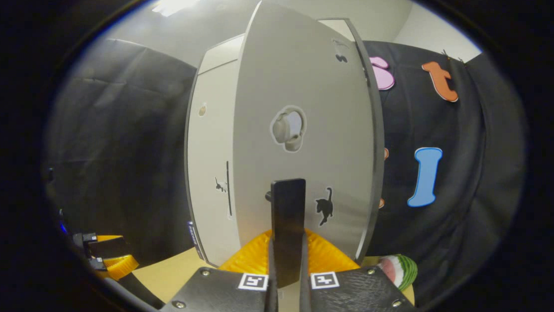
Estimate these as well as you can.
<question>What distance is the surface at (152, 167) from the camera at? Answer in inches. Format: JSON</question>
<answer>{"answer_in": 16.7}</answer>
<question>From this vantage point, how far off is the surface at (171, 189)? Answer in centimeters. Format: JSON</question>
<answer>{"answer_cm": 45.2}</answer>
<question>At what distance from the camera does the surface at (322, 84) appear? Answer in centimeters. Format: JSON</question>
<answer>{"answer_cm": 16.5}</answer>
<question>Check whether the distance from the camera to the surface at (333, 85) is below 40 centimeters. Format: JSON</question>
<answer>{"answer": true}</answer>
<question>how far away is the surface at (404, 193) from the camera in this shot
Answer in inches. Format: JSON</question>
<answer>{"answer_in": 15.9}</answer>
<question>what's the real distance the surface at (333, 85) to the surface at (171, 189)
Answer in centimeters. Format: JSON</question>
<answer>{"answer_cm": 56.2}</answer>
